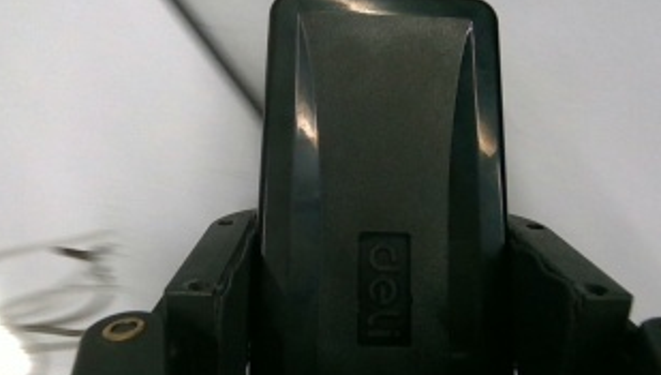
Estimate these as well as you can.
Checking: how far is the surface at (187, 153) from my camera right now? 4.7 in from the camera.
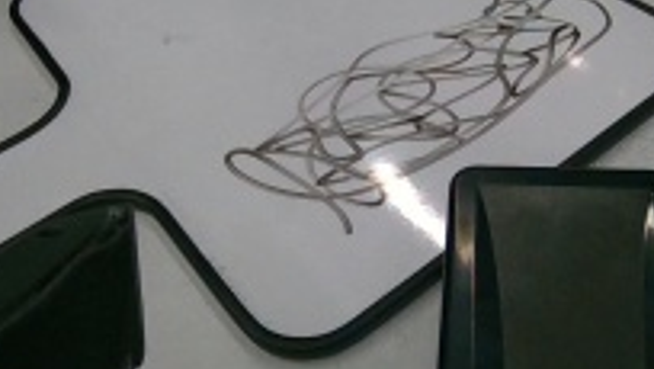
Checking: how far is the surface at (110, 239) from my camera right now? 3.2 in from the camera.
